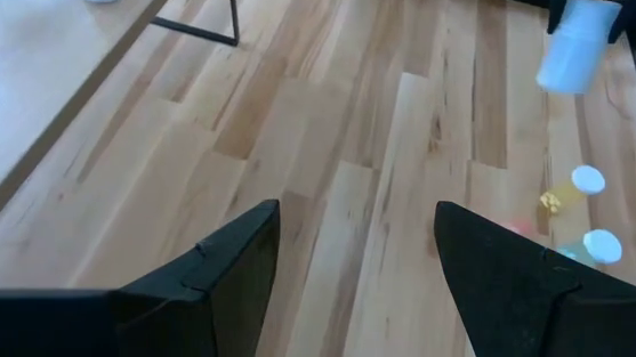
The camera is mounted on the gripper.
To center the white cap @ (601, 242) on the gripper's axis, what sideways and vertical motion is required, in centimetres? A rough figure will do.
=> Go 21 cm right and 11 cm down.
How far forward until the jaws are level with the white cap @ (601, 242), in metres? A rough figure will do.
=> Looks like 0.16 m.
